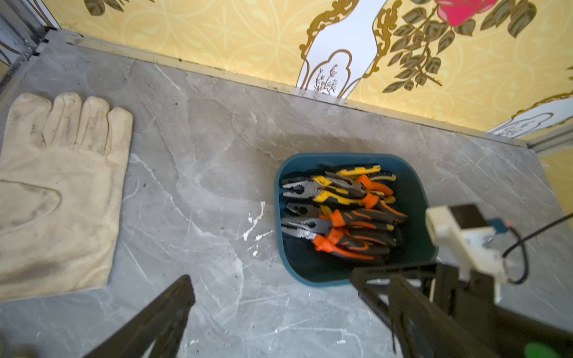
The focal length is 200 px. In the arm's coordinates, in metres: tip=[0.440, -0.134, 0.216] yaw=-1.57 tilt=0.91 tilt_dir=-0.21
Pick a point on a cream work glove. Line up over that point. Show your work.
Cream work glove: pixel (55, 191)
Going straight down, the gripper lands at: (250, 274)
Gap right in the image: about -0.248 m
Gap up in the image: about 0.088 m
Image right, in the arm's axes = (cos(yaw), sin(yaw)) = (cos(-1.57), sin(-1.57)) = (0.001, -1.000)
Image up, in the arm's axes = (-sin(yaw), cos(yaw)) = (1.000, 0.001)
Move = gap right * image right + gap up * image up = -0.248 * (0.001, -1.000) + 0.088 * (1.000, 0.001) = (0.088, 0.248) m
Goal = tip + move = (0.440, -0.134) + (0.088, 0.248) = (0.528, 0.114) m
Length of the move = sqrt(0.088^2 + 0.248^2) = 0.263 m
Lined up already (within 0.02 m)? 0.263 >= 0.02, so no
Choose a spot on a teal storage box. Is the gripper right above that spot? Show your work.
Teal storage box: pixel (417, 198)
Going straight down, the gripper lands at: (250, 274)
Gap right in the image: about 0.240 m
Gap up in the image: about 0.098 m
Image right, in the arm's axes = (cos(yaw), sin(yaw)) = (cos(-1.57), sin(-1.57)) = (0.001, -1.000)
Image up, in the arm's axes = (-sin(yaw), cos(yaw)) = (1.000, 0.001)
Move = gap right * image right + gap up * image up = 0.240 * (0.001, -1.000) + 0.098 * (1.000, 0.001) = (0.098, -0.240) m
Goal = tip + move = (0.440, -0.134) + (0.098, -0.240) = (0.538, -0.374) m
Length of the move = sqrt(0.098^2 + (-0.240)^2) = 0.259 m
Lined up (within 0.02 m)? 0.259 >= 0.02, so no
